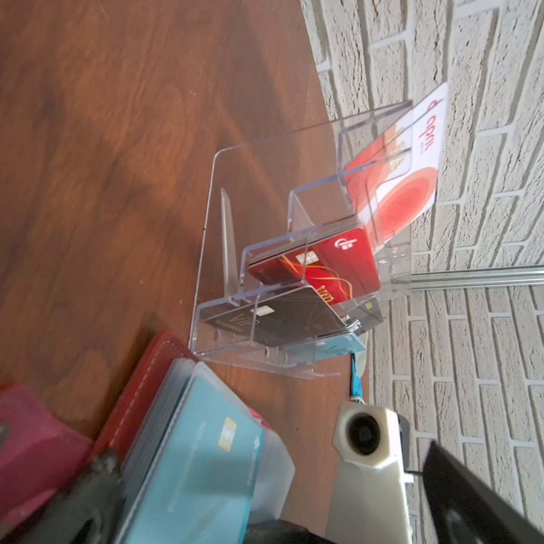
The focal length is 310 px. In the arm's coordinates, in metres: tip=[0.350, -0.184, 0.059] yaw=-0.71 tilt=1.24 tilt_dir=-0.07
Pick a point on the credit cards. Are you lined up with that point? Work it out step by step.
Credit cards: pixel (193, 457)
Spot straight below the gripper: (175, 448)
Gap right in the picture: about 0.009 m
Gap up in the picture: about -0.006 m
Picture right, in the arm's axes = (cos(yaw), sin(yaw)) = (cos(-0.71), sin(-0.71)) = (0.758, -0.652)
Picture up, in the arm's axes = (-sin(yaw), cos(yaw)) = (0.652, 0.758)
Move = gap right * picture right + gap up * picture up = 0.009 * (0.758, -0.652) + (-0.006) * (0.652, 0.758) = (0.003, -0.010) m
New position = tip + move = (0.350, -0.184) + (0.003, -0.010) = (0.353, -0.194) m
Length of the move = sqrt(0.003^2 + (-0.010)^2) = 0.010 m
Lined up (within 0.02 m)? 0.010 < 0.02, so yes
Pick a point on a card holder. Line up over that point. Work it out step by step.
Card holder: pixel (146, 395)
Spot straight below the gripper: (175, 448)
Gap right in the picture: about 0.000 m
Gap up in the picture: about 0.016 m
Picture right, in the arm's axes = (cos(yaw), sin(yaw)) = (cos(-0.71), sin(-0.71)) = (0.758, -0.652)
Picture up, in the arm's axes = (-sin(yaw), cos(yaw)) = (0.652, 0.758)
Move = gap right * picture right + gap up * picture up = 0.000 * (0.758, -0.652) + 0.016 * (0.652, 0.758) = (0.010, 0.012) m
New position = tip + move = (0.350, -0.184) + (0.010, 0.012) = (0.360, -0.172) m
Length of the move = sqrt(0.010^2 + 0.012^2) = 0.016 m
Lined up before moving (within 0.02 m)? 0.016 < 0.02, so yes
